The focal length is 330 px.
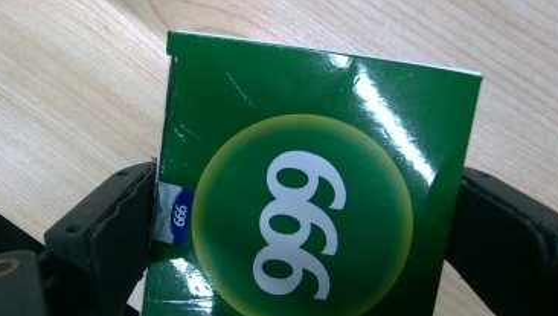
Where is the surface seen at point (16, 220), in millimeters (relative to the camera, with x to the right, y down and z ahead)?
(-135, 32, 164)

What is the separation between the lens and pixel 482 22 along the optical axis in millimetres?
150

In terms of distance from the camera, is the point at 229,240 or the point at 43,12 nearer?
the point at 229,240

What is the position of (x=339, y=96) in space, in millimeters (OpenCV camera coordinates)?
(14, -14, 77)

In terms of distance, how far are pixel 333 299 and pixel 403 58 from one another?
0.376 ft

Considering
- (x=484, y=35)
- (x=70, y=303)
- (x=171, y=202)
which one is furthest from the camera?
(x=484, y=35)

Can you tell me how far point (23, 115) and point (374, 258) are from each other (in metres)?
0.176

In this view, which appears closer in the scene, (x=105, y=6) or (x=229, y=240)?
(x=229, y=240)

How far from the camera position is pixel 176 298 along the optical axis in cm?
8.3

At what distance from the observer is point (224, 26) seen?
153 mm

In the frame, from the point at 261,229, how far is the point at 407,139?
0.041 metres

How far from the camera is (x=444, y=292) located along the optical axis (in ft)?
0.525

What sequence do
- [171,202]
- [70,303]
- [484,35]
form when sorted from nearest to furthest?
[70,303]
[171,202]
[484,35]

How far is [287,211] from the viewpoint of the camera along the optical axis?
0.081 meters

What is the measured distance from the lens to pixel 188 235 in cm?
8.2

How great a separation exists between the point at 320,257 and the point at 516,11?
14.6 centimetres

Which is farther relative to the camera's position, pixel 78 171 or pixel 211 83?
pixel 78 171

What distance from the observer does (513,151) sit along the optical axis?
0.154 m

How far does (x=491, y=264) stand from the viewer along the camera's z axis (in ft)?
0.245

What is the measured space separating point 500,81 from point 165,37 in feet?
0.510

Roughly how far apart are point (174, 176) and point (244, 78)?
29 millimetres

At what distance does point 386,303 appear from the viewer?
0.272ft

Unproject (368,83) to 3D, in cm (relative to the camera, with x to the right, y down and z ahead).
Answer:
(2.0, -1.7, 7.7)
